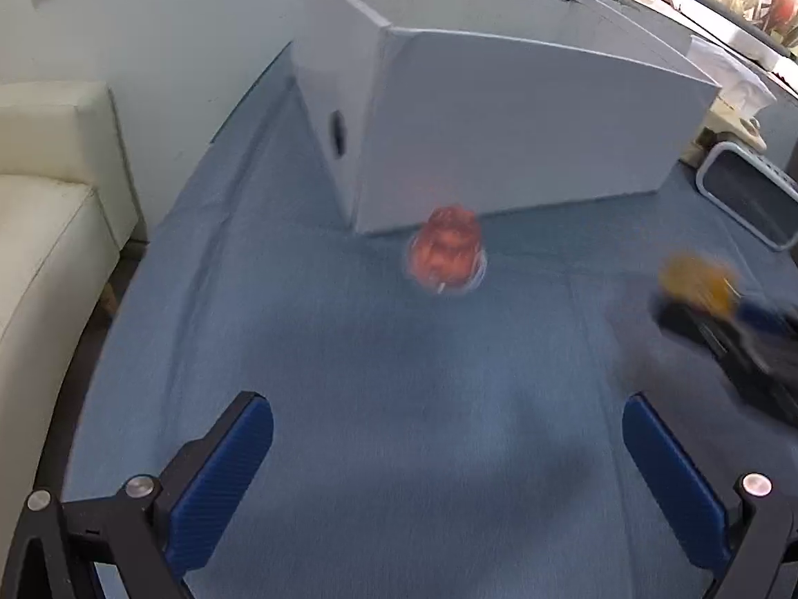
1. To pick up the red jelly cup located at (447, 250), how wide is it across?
Measured across, the red jelly cup located at (447, 250) comes to 4.2 centimeters.
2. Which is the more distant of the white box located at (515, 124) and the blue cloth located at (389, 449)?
Of the white box located at (515, 124) and the blue cloth located at (389, 449), the one sitting further away is the white box.
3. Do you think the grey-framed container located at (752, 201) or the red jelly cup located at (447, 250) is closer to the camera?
Of the grey-framed container located at (752, 201) and the red jelly cup located at (447, 250), nearest the camera position is the red jelly cup.
